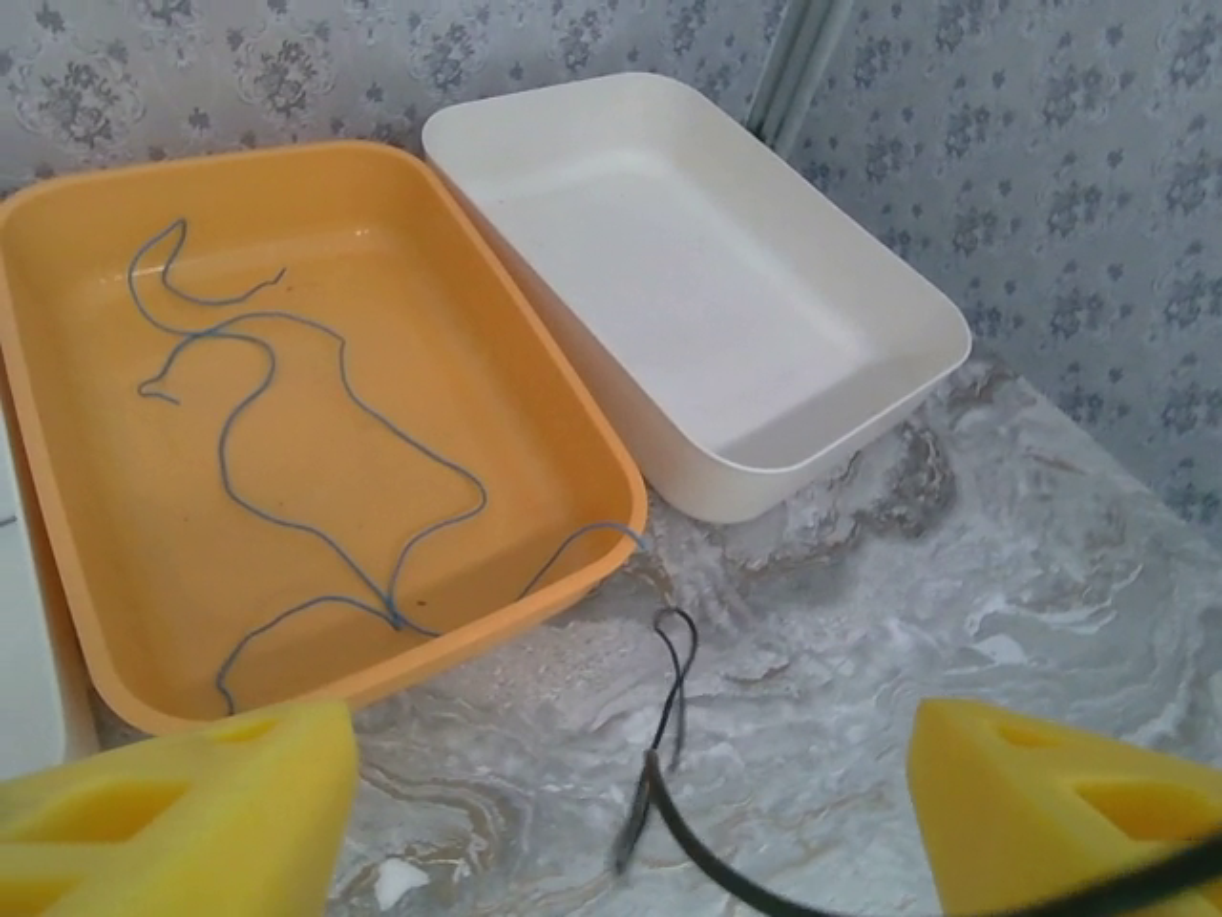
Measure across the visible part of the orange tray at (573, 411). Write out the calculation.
True span ≈ 25.3 cm
Edge pixels: (32, 466), (586, 390)
Span in pixels = √((586 − 32)² + (466 − 390)²) = 559 px
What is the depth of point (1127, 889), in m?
0.06
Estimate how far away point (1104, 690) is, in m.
0.45
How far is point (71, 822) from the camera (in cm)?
6.7
